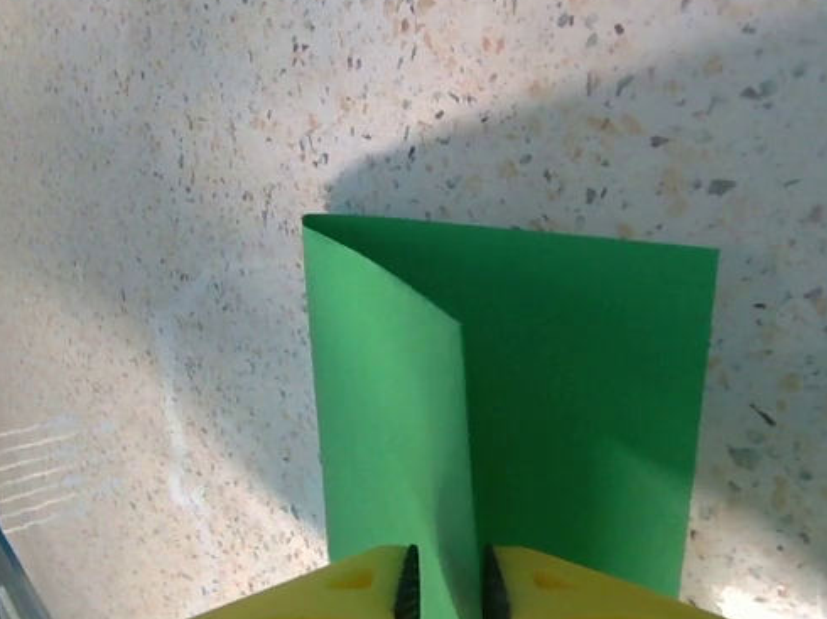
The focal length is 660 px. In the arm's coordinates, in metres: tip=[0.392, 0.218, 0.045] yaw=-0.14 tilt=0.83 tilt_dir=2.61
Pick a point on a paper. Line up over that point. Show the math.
Paper: at (574, 392)
Where the gripper would land: (573, 510)
Error right in the picture: about 0.000 m
Error up in the picture: about 0.021 m
Picture right, in the arm's axes = (cos(yaw), sin(yaw)) = (cos(-0.14), sin(-0.14)) = (0.990, -0.140)
Picture up, in the arm's axes = (-sin(yaw), cos(yaw)) = (0.140, 0.990)
Move = error right * picture right + error up * picture up = 0.000 * (0.990, -0.140) + 0.021 * (0.140, 0.990) = (0.003, 0.021) m
New position = tip + move = (0.392, 0.218) + (0.003, 0.021) = (0.395, 0.239) m
Distance to move = sqrt(0.003^2 + 0.021^2) = 0.021 m
Lined up already (within 0.02 m)? 0.021 >= 0.02, so no
